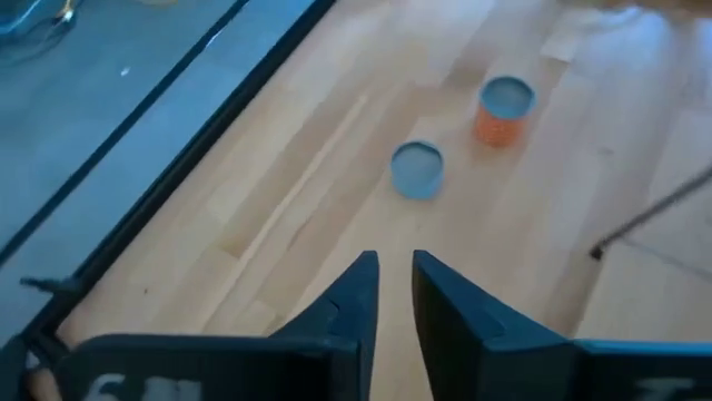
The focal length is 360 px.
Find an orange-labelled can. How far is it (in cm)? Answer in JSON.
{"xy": [503, 109], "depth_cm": 42.8}
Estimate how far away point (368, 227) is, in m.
0.441
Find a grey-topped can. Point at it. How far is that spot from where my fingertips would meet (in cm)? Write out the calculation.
Where the fingertips would meet: at (392, 267), depth ≈ 11.0 cm
Grey-topped can: at (417, 172), depth ≈ 43.8 cm
Forward = object depth − fingertip depth = 43.8 − 11.0 = 32.8 cm
Right of the fingertips ≈ 6.1 cm
Down from the fingertips ≈ -5.8 cm
Total distance = √(forward² + right² + down²) = √(32.8² + 6.1² + (-5.8)²) = 33.9 cm
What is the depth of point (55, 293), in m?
0.429
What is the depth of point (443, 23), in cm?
56.6
